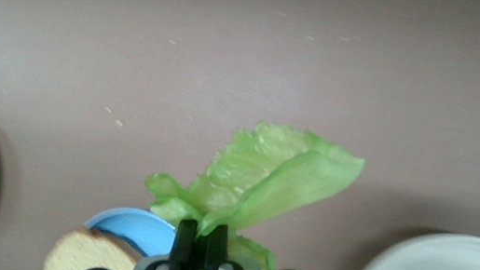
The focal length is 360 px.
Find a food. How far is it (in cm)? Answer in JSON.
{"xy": [84, 249], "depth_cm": 40.8}
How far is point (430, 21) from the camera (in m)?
0.36
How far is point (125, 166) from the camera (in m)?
0.45
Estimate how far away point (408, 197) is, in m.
0.35
